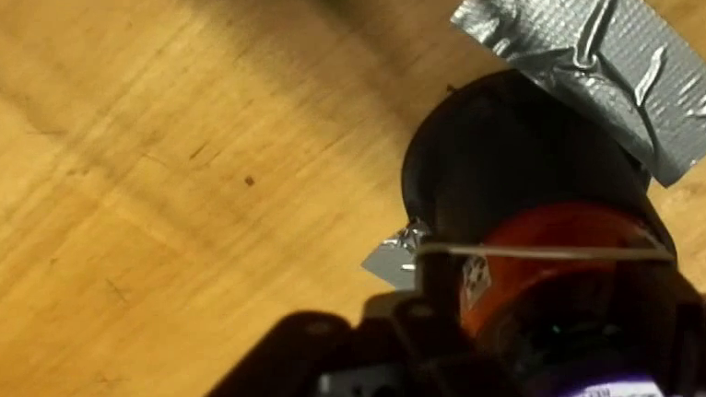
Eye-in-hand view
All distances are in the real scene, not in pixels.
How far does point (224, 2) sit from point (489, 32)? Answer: 0.097 m.
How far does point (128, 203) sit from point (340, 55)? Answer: 0.116 m.
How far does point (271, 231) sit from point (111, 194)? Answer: 0.069 m.
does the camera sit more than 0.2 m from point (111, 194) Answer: Yes.
